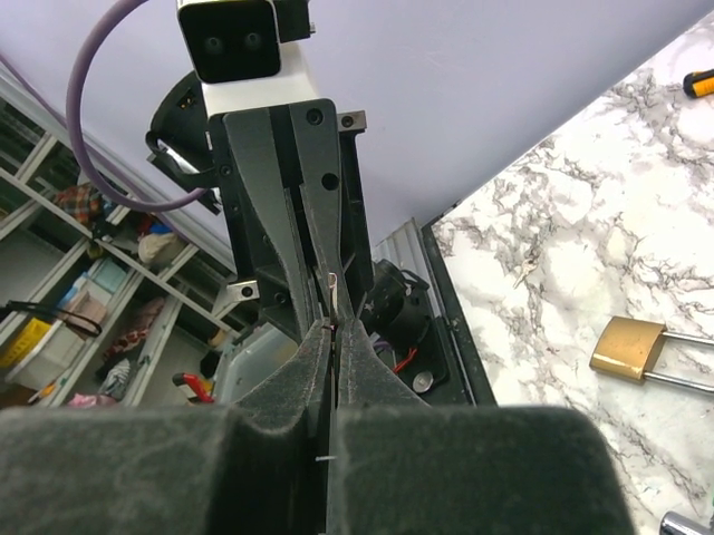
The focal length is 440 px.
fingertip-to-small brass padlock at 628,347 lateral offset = 0.242 m to the right.
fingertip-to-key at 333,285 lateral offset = 0.004 m to the left.
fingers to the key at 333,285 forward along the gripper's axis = 0.022 m.
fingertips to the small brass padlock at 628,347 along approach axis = 0.112 m.
